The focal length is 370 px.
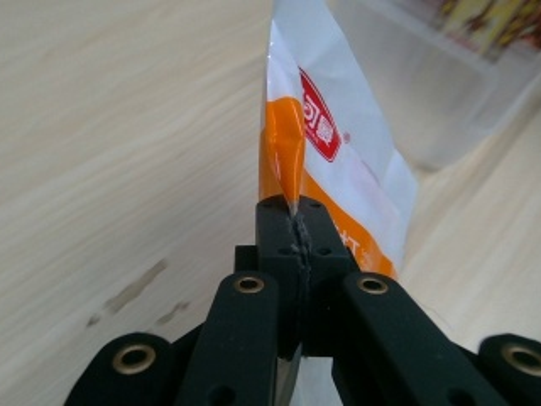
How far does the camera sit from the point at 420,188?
0.27m

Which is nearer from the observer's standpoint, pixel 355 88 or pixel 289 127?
pixel 289 127

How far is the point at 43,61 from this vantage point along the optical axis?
276 millimetres

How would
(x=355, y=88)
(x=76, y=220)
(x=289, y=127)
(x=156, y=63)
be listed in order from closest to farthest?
(x=289, y=127)
(x=355, y=88)
(x=76, y=220)
(x=156, y=63)

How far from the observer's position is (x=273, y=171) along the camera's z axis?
4.23 inches

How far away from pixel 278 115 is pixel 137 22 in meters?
0.29

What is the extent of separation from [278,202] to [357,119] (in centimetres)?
6.8

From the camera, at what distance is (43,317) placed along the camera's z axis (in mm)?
177

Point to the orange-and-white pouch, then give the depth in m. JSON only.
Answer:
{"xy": [320, 161], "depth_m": 0.132}

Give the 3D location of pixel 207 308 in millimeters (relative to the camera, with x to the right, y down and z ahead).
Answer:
(-34, 57, 195)

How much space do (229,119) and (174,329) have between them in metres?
0.16

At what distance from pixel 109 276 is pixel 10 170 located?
0.10 meters

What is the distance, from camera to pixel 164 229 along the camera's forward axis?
0.710 ft

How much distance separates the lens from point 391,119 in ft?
0.89

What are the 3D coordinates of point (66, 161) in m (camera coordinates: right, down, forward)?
(-0.131, -0.027, 0.230)

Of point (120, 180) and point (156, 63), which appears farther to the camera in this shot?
point (156, 63)

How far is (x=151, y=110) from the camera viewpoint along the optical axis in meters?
0.27

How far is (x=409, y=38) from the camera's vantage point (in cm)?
22.4
